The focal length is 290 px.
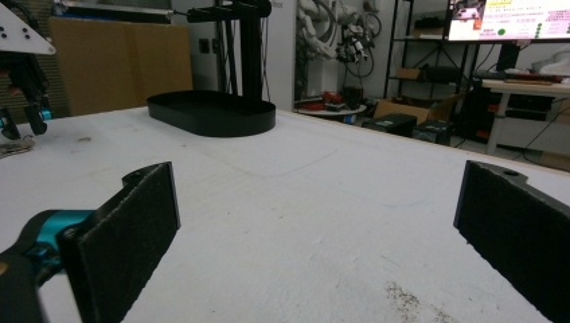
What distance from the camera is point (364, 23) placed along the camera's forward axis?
2.595 meters

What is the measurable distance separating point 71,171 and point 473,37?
169.1 cm

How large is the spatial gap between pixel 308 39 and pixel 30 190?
7.911ft

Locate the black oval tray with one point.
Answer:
(215,112)

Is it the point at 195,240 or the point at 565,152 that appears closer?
the point at 195,240

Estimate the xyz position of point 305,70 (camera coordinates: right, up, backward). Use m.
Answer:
(0.196, 0.813, -2.588)

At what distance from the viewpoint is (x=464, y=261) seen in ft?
0.580

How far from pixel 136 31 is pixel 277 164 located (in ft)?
3.553

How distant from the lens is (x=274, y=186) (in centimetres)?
28.0

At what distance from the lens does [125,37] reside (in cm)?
109.4

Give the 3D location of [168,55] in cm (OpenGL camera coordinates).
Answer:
(-48.2, 44.6, -121.7)

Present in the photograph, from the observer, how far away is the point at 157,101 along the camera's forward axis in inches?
24.12

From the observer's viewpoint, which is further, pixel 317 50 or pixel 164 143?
pixel 317 50

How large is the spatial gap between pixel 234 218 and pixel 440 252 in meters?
0.147

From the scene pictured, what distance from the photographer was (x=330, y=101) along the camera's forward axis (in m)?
2.424

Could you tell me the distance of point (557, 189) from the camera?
25.0 cm

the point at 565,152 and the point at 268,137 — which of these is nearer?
the point at 268,137

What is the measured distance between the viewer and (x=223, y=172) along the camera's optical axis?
12.29 inches
